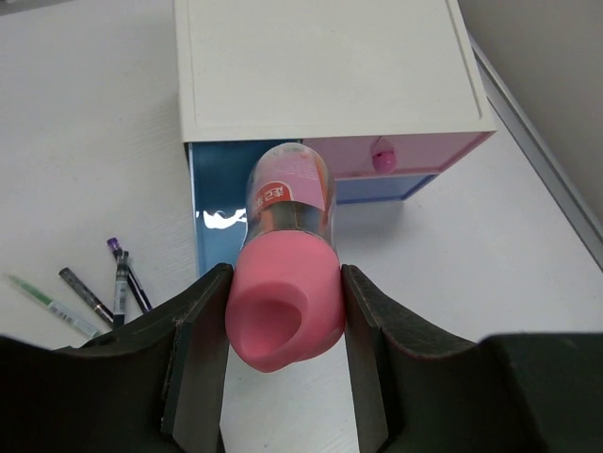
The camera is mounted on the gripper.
The camera sees point (79, 360) at a depth of four centimetres.
The distance from the camera to point (123, 63) exceeds that to point (124, 343) by thirty-four centimetres.
The picture puts point (94, 84) at a depth of forty centimetres.
Of the two, point (226, 98) and point (53, 345), the farther is point (53, 345).
Relative to the camera, point (365, 60) sits at a depth of twenty-seven centimetres.
Point (94, 84) and point (79, 360) sit about forty-four centimetres from each other.
As the crow flies, point (226, 98) to point (53, 345) is twenty-seven centimetres.
